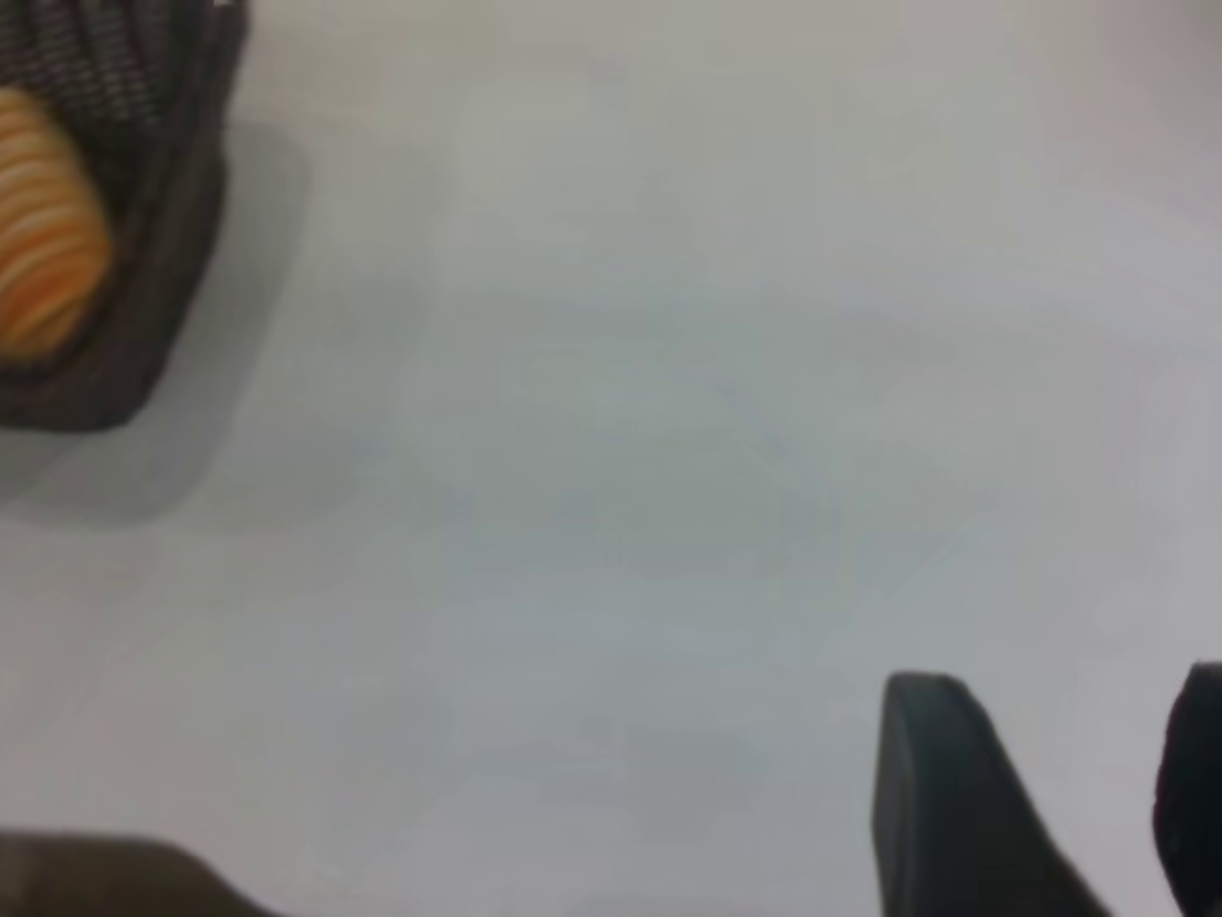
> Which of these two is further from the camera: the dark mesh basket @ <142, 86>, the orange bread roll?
the dark mesh basket
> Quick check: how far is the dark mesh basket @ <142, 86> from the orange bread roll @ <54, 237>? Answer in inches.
3.9 inches
